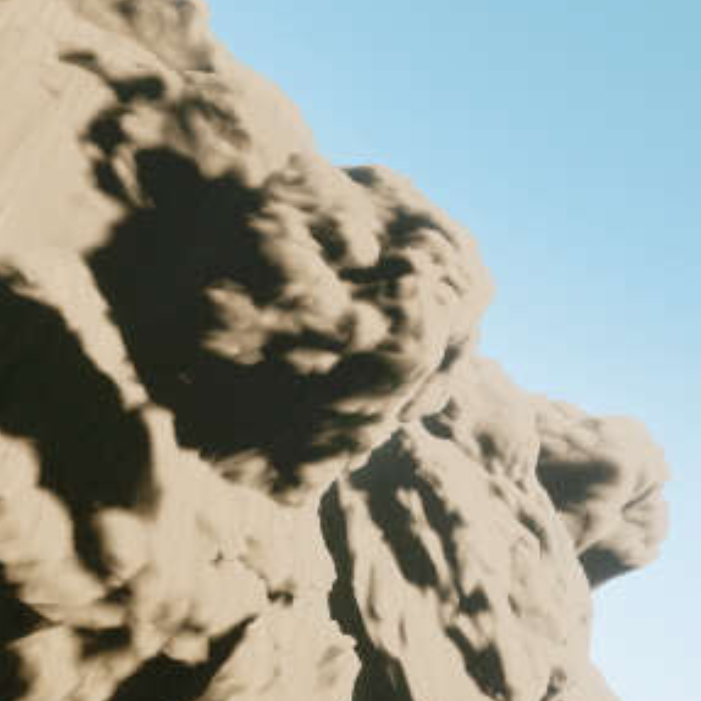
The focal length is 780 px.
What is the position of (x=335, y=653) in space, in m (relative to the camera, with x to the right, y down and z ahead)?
(-0.76, 14.51, 36.34)

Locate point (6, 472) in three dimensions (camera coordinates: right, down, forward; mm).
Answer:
(-12414, 4442, 27002)

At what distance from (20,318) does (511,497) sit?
44.1 meters

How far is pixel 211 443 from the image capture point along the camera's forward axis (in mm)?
32750

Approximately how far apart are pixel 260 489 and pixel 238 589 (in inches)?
200

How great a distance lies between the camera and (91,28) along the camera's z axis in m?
38.6

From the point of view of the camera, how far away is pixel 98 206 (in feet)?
112

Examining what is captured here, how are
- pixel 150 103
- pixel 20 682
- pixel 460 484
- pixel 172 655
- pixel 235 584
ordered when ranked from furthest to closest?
1. pixel 460 484
2. pixel 150 103
3. pixel 235 584
4. pixel 172 655
5. pixel 20 682

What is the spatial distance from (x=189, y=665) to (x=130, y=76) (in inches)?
1041

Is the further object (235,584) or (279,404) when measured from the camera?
(279,404)

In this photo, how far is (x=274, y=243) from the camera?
114 ft

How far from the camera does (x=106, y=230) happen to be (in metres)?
34.0

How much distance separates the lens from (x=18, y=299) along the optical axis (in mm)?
28511

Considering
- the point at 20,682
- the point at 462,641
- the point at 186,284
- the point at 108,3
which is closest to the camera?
the point at 20,682

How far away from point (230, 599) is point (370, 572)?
846 inches

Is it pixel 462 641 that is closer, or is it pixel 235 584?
pixel 235 584

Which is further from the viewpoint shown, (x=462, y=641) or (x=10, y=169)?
(x=462, y=641)

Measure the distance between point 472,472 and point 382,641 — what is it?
20235mm

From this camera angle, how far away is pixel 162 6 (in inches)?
1626

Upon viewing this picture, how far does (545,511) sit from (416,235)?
32606 millimetres

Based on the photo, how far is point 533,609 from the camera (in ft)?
181

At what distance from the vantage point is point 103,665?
86.7 ft

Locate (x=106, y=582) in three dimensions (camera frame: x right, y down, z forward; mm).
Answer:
(-8871, 8450, 27177)
